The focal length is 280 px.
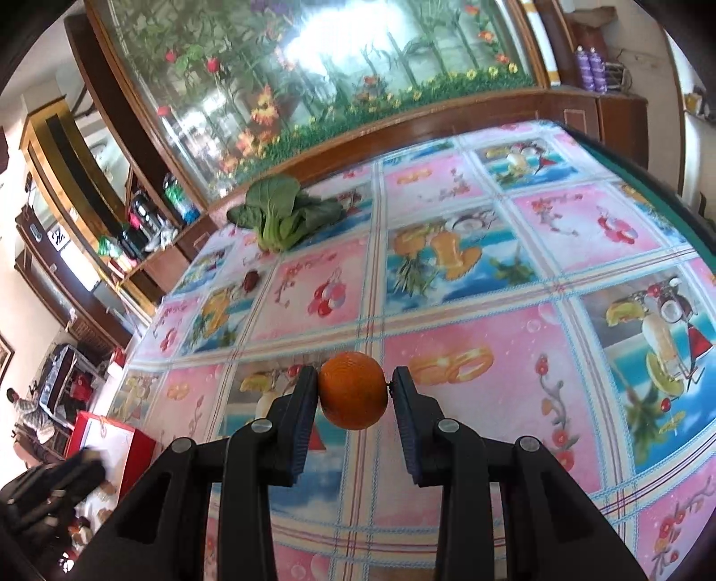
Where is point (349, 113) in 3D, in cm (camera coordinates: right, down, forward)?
(-2.3, -81.6, 98.6)

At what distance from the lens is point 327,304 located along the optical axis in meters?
0.251

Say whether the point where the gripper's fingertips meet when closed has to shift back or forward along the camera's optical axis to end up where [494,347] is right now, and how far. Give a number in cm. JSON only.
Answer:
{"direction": "forward", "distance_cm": 2.4}

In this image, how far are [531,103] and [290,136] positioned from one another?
1103mm

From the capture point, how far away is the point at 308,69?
2.772 ft

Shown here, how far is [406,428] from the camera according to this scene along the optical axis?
0.273 ft

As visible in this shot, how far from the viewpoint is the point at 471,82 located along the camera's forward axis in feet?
2.643

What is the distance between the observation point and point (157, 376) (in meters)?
0.302

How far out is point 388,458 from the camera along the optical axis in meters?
0.136

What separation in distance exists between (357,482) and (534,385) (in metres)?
0.114

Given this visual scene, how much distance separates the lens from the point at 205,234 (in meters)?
1.314

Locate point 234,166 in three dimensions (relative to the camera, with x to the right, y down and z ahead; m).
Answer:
(-0.596, -0.674, 1.148)

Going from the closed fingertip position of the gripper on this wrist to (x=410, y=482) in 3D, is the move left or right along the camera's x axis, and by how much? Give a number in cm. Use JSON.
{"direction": "right", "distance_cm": 2.8}

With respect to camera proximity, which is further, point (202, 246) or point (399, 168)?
point (202, 246)

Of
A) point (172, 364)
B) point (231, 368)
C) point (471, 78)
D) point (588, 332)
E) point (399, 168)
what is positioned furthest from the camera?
point (471, 78)

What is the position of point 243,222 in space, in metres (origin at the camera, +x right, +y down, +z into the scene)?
(-0.156, -0.112, 0.353)

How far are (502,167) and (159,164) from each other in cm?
170.9

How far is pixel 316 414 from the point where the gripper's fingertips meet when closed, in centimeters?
6.6

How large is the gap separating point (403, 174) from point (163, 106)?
144.4 cm

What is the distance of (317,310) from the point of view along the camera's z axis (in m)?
0.249

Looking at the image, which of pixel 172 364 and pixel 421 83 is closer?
pixel 172 364

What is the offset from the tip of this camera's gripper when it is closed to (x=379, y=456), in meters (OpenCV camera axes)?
(0.013, 0.051, 0.009)

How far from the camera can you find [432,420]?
0.259ft

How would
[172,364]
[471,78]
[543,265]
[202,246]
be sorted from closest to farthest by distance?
1. [543,265]
2. [172,364]
3. [471,78]
4. [202,246]

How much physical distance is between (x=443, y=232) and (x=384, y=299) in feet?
0.314

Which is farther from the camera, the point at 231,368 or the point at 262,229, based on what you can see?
the point at 262,229

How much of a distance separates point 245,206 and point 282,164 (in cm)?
91.1
